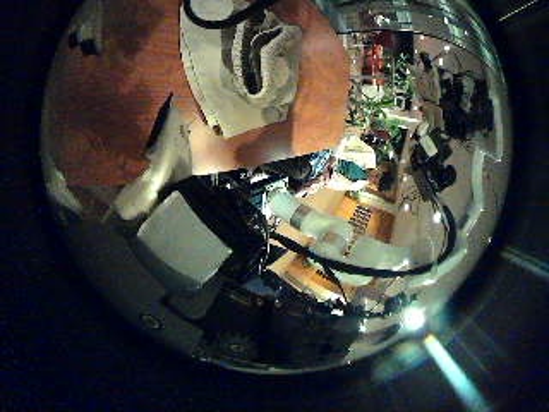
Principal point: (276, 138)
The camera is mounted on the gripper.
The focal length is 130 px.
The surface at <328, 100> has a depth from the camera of fifty-five centimetres.
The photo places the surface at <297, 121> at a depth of forty-one centimetres.
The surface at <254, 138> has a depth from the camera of thirty-one centimetres.
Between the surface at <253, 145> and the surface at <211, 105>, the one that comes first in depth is the surface at <211, 105>.
